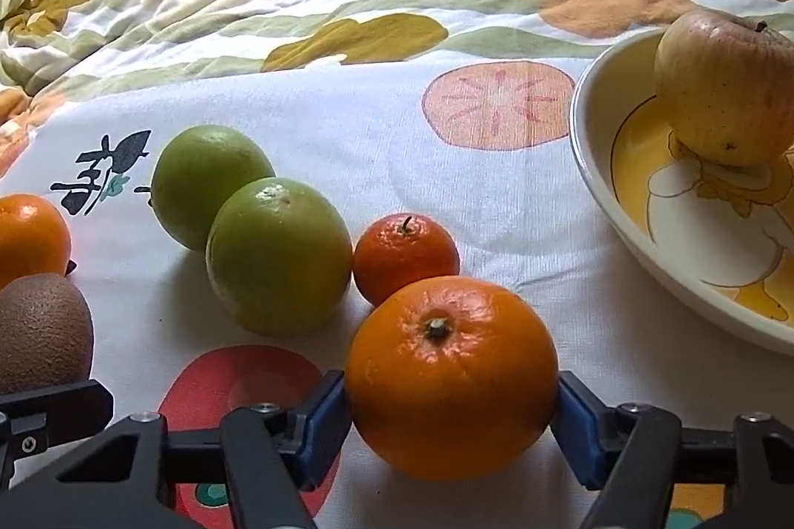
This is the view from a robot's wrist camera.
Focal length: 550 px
- With pixel x growing to the right, is the x of the large orange at (452,369) minus the x of the kiwi negative or positive?
[1] positive
[2] negative
- [1]
- When shrinking the frame from the right edge only, which survives the crop longest, the kiwi or the large orange at (452,369)?
[1] the kiwi
[2] the large orange
- [1]
- Would tapping the bowl at (744,241) from the left move it closer to the middle of the image?
[1] no
[2] yes
- [1]
- If a pan meant to centre the bowl at (744,241) went the right way but far too far, which edge of the view would the bowl at (744,241) drift toward, left or right?
[1] right
[2] left
- [2]
